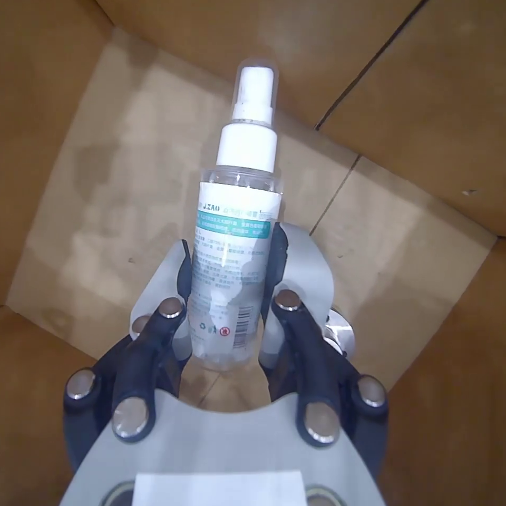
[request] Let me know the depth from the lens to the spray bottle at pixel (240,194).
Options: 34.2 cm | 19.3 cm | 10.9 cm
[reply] 10.9 cm
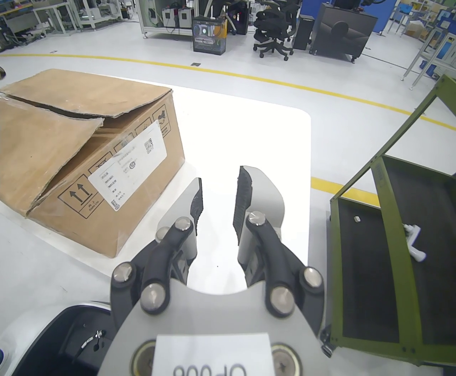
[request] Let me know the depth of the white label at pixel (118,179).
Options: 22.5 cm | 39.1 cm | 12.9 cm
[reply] 22.5 cm
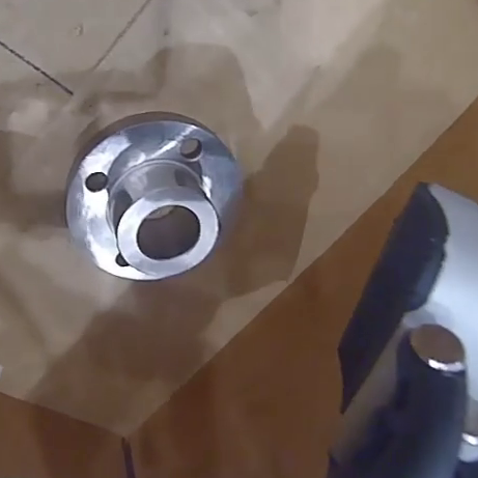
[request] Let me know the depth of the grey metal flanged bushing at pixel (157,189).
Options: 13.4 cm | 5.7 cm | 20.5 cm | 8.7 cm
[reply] 13.4 cm
